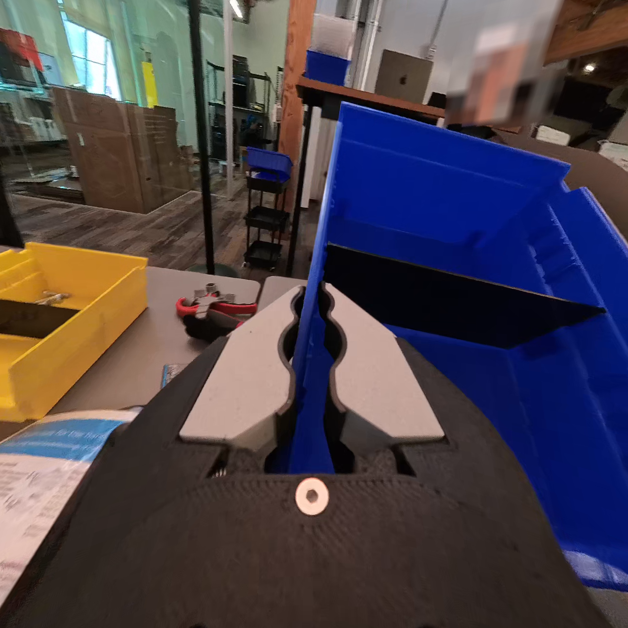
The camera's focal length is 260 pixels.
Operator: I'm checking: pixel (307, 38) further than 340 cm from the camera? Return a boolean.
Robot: False
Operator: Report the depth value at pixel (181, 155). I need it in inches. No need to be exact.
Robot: 136 in.
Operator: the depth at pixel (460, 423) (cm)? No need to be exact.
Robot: 7 cm.
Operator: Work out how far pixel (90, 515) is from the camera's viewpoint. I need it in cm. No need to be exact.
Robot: 5 cm.
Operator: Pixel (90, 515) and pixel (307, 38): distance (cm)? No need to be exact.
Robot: 286 cm.
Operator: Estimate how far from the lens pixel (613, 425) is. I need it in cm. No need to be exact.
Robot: 16 cm.
